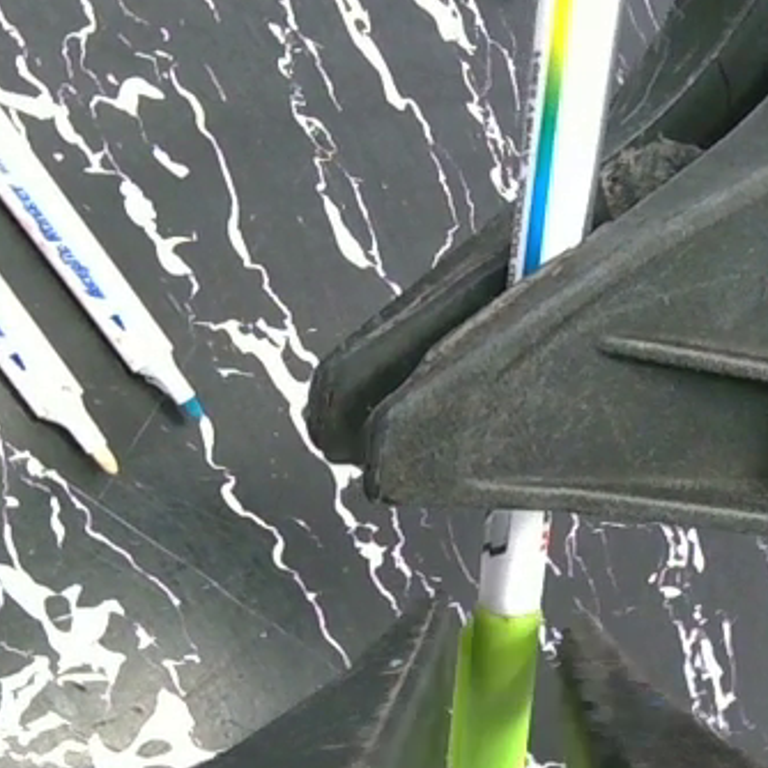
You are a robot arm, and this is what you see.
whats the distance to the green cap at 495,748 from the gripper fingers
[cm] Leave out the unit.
1.9
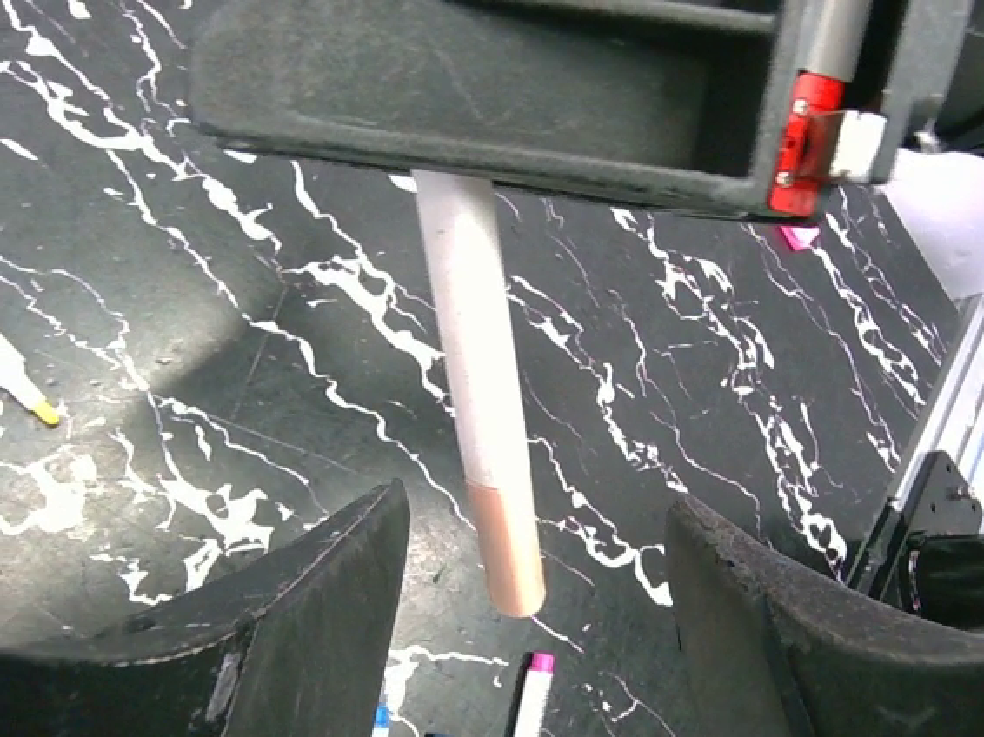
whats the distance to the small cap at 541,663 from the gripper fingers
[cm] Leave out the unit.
15.6
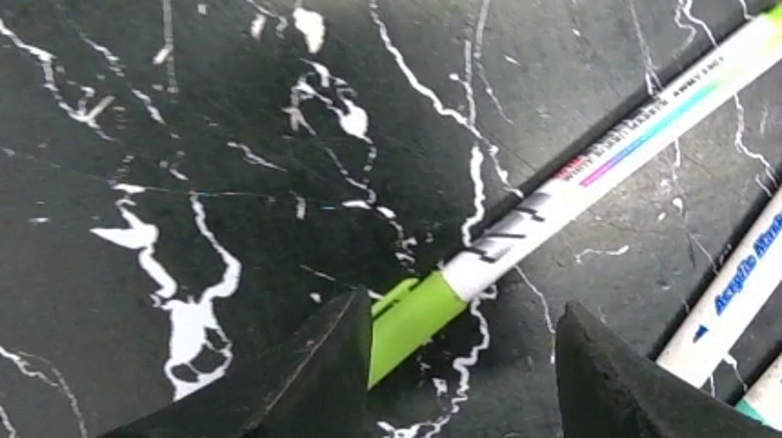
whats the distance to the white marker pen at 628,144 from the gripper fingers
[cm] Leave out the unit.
5.4
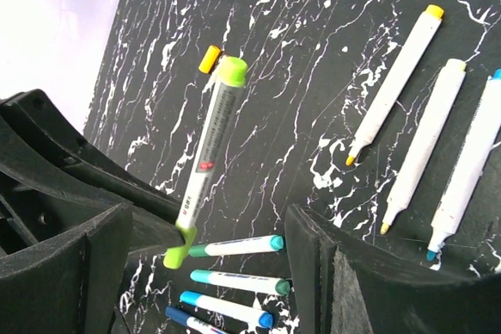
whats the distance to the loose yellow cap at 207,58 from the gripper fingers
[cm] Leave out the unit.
27.3
